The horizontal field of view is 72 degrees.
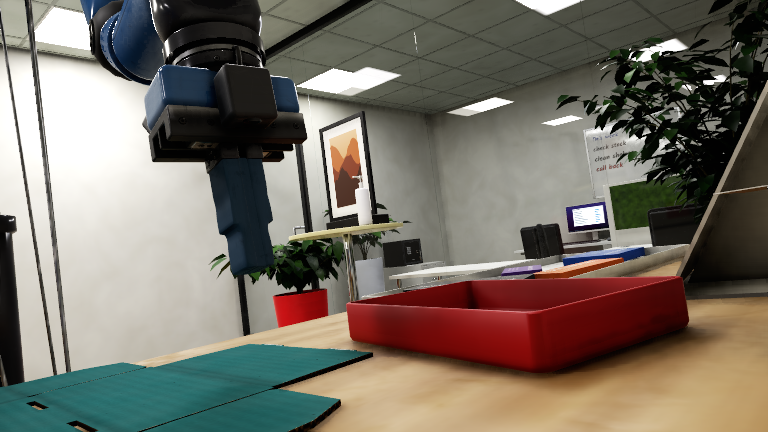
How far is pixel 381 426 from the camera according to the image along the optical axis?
208mm

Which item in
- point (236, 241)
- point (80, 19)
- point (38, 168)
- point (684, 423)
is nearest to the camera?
point (684, 423)

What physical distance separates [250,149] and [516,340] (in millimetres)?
212

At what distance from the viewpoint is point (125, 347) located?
4.17 meters

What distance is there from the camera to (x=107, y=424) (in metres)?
0.25

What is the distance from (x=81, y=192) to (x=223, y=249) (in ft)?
4.17

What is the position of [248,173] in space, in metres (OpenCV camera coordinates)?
(-0.090, -0.028, 0.356)

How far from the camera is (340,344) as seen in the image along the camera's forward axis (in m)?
0.41

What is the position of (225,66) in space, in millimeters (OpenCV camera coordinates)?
(-99, -93, 333)

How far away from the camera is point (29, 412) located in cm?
29.7

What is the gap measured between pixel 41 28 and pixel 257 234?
13.827 feet

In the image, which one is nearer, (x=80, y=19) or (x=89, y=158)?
(x=80, y=19)

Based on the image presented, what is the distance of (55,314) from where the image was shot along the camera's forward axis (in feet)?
12.63

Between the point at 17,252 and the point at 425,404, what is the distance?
14.284 feet

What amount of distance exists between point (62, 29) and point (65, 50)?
15.57 inches

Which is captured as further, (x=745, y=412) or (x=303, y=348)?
(x=303, y=348)

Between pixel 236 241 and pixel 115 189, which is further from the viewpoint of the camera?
pixel 115 189

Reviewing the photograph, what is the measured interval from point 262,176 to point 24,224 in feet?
13.85

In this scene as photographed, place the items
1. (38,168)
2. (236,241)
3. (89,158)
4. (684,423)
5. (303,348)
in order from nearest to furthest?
(684,423), (236,241), (303,348), (38,168), (89,158)

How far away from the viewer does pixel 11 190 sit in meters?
3.75

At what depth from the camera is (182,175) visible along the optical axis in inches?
185.26

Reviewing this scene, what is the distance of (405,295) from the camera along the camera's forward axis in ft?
1.46

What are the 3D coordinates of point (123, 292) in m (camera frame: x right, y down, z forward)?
(-2.057, 0.604, 4.212)
